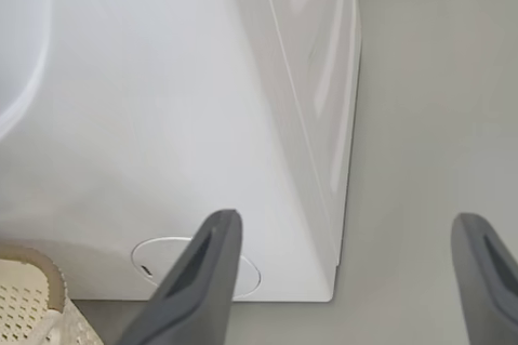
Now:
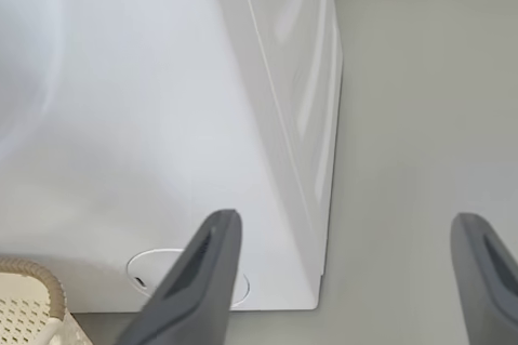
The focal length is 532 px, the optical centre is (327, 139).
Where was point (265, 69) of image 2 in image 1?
[278, 47]
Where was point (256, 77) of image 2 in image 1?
[268, 55]
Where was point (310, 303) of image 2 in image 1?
[325, 295]
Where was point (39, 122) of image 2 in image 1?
[31, 103]
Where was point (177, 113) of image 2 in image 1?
[180, 94]
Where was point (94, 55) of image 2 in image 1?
[87, 29]
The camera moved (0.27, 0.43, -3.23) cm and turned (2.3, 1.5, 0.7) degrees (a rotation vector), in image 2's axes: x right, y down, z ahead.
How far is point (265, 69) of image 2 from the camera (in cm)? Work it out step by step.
Match in image 1: (278, 47)
Lens distortion: small
Without the rotation = (278, 47) rotated by (-2.3, -1.5, -0.7) degrees = (263, 69)
Shift in x = 263 - 265 = -2 px, too small to triangulate
Depth by eye ≈ 34.0 cm
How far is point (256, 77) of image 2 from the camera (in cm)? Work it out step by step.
Match in image 1: (268, 55)
Lens distortion: small
Without the rotation = (268, 55) rotated by (-2.3, -1.5, -0.7) degrees = (253, 77)
Shift in x = 253 - 256 = -3 px, too small to triangulate
Depth by eye ≈ 32.1 cm
